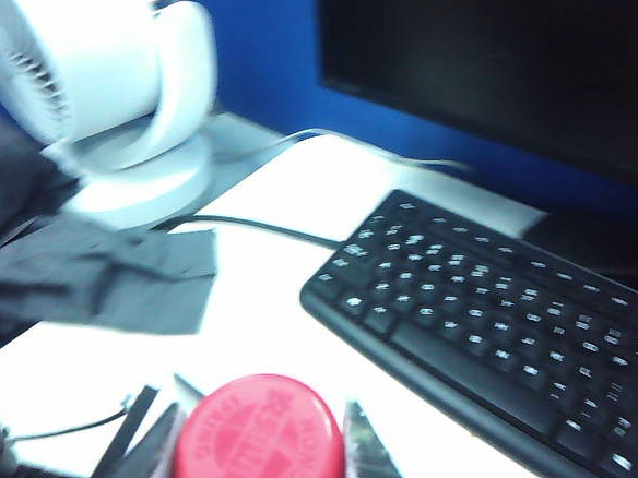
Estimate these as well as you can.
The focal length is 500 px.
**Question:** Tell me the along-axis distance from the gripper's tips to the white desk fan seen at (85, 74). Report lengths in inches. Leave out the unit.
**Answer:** 13.9

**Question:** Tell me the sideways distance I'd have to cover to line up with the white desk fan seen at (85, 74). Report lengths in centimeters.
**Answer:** left by 18.7

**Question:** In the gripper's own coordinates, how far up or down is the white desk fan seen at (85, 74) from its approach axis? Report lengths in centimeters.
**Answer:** down by 3.7

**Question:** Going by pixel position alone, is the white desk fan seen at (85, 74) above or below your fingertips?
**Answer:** above

